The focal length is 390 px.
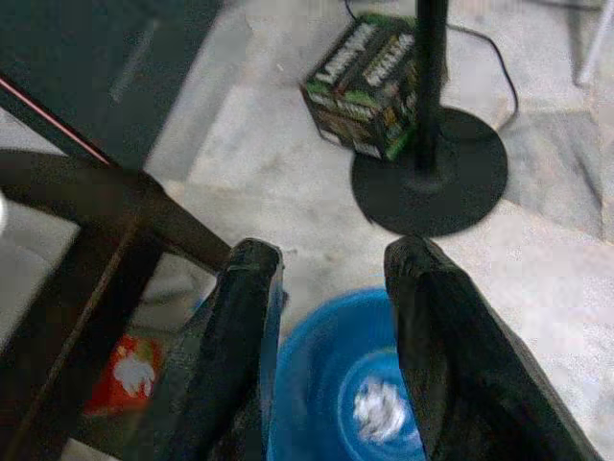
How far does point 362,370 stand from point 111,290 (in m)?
0.42

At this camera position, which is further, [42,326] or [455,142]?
[455,142]

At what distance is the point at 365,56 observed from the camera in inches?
27.17

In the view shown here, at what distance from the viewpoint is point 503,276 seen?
25.06 inches

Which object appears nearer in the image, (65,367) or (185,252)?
(65,367)

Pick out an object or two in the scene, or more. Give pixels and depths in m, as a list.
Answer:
- crumpled tissue (379, 408): 0.594 m

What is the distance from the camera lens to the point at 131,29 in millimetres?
846

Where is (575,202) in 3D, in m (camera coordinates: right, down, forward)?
(0.447, -0.044, 0.647)

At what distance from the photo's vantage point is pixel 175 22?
0.95m

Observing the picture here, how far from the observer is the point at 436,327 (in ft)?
0.21

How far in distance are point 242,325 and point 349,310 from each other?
41.0 cm

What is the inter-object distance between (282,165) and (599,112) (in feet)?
1.94

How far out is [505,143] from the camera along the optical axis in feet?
2.35

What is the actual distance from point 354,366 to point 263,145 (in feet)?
1.65

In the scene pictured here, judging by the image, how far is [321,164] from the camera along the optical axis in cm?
80.7

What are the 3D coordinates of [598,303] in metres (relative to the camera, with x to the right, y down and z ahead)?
(0.440, 0.112, 0.588)

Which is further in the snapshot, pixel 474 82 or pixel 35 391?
pixel 474 82

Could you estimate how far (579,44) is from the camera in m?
0.74
